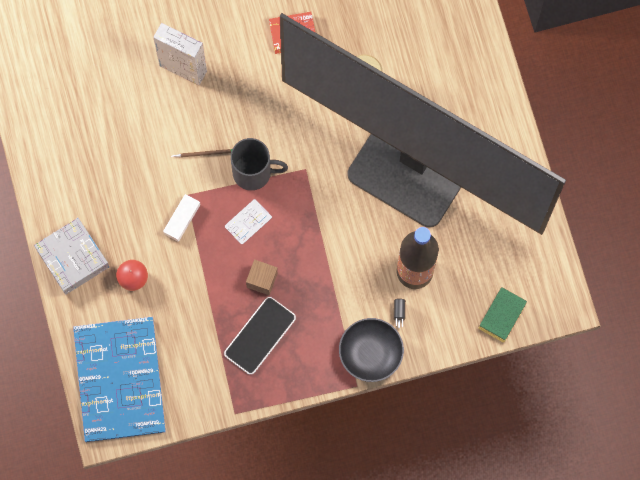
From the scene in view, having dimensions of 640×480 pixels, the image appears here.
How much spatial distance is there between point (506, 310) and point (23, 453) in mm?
1378

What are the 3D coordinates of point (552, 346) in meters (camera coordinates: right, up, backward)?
(0.564, -0.258, -5.120)

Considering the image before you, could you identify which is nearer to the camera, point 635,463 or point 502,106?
point 502,106

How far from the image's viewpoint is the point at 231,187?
14.370ft

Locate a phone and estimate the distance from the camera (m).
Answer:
(260,335), 4.294 m

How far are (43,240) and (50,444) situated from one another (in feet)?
2.931

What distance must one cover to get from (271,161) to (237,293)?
28.0cm

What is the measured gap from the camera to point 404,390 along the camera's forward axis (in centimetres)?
509.1

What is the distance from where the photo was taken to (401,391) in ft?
16.702

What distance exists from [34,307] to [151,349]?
926mm

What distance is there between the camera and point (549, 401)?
5086 millimetres

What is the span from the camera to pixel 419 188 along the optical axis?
4372 mm

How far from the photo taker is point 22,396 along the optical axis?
200.12 inches

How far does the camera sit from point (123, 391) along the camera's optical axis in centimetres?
426.2

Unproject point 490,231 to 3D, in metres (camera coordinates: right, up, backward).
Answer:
(0.352, 0.018, -4.361)

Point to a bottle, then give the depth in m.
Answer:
(417, 259), 4.128 m

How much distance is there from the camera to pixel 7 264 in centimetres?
516.4

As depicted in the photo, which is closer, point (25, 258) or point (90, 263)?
point (90, 263)
